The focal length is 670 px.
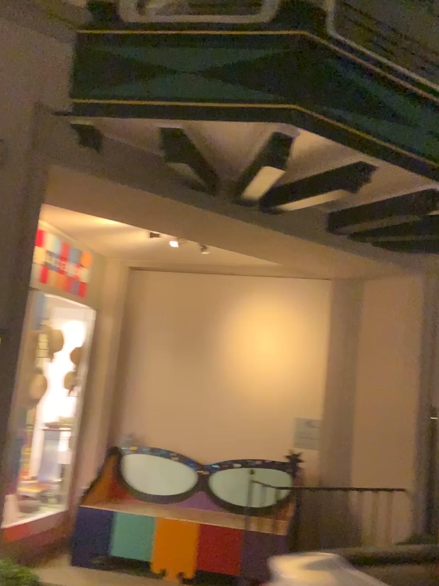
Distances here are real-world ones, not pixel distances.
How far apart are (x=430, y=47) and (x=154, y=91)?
1.95 m

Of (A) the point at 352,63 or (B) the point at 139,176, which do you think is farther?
(B) the point at 139,176

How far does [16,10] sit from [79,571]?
3663mm

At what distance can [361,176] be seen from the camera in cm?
364

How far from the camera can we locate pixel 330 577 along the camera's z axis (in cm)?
143

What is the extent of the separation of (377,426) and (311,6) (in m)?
3.03

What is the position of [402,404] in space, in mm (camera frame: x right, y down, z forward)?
(1349, 827, 4878)

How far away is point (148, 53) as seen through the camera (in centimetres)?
334

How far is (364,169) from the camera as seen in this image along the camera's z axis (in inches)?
141

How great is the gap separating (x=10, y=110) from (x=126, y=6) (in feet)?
2.81

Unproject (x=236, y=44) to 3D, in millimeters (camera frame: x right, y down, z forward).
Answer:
(82, -1221, 3265)

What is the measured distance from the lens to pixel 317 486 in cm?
486

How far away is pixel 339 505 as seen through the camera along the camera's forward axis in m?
4.66

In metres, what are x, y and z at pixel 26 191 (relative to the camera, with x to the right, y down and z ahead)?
(-0.96, -0.50, 3.35)

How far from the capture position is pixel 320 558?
1.60 meters

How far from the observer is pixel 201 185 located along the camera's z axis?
12.7 feet

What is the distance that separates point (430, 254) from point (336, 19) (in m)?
1.93

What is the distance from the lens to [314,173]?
11.8 feet

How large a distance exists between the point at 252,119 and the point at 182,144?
0.57 m
